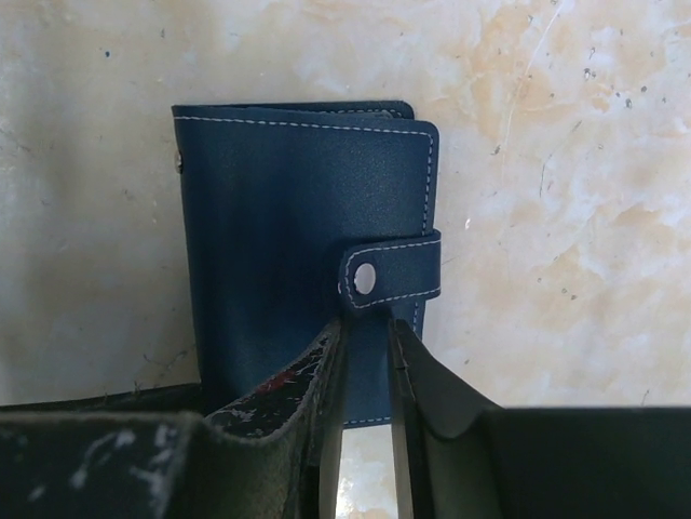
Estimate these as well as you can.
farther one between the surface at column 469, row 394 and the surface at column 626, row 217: The surface at column 626, row 217.
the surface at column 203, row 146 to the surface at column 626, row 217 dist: 0.158 metres.
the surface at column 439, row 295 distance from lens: 0.173 metres.
